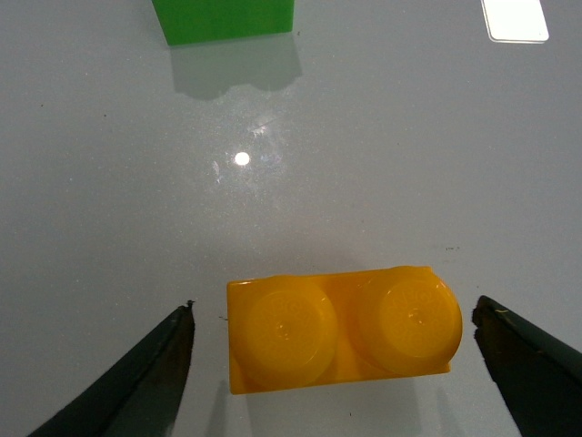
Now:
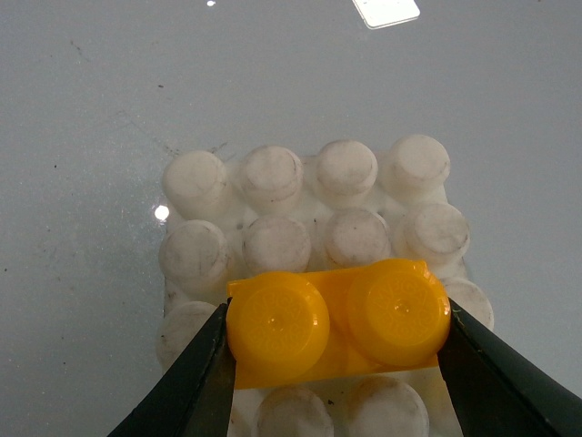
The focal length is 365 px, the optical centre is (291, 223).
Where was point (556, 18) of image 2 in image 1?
out of view
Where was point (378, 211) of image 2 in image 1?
out of view
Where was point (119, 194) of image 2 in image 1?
out of view
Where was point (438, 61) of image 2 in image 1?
out of view
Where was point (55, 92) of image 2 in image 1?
out of view
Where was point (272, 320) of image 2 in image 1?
moved
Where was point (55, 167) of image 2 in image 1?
out of view
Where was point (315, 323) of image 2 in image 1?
moved
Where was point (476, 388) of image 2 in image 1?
on the gripper
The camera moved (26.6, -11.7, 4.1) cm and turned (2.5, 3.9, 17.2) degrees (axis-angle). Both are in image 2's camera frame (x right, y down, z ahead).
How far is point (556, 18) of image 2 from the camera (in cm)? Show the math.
Match in image 1: out of view, so can't triangulate
Depth by eye ≈ 21.9 cm
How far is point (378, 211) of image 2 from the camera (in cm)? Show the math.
Match in image 1: out of view, so can't triangulate
Depth by eye ≈ 14.2 cm
